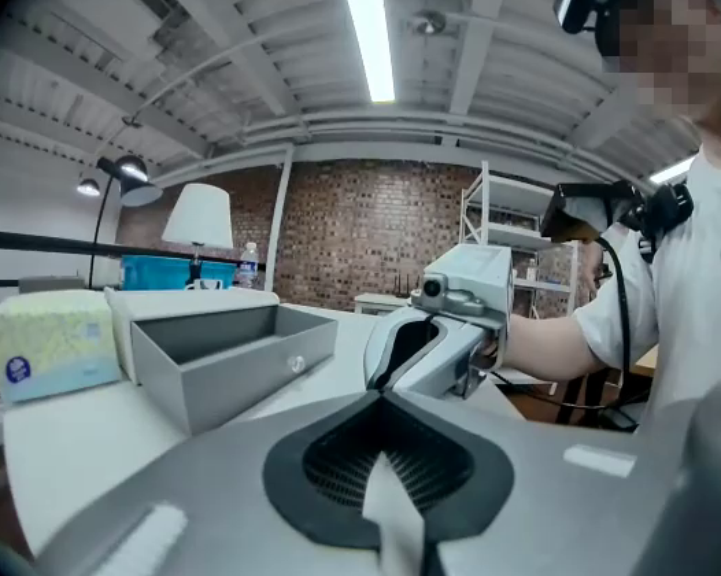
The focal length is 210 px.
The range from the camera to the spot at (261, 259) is 247.1 cm.
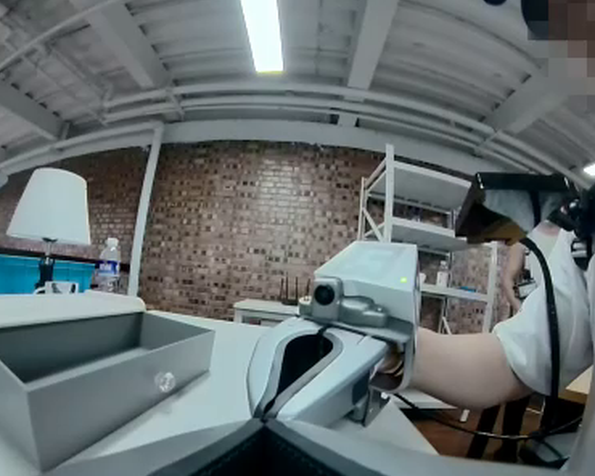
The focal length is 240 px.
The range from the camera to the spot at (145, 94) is 195.7 cm.
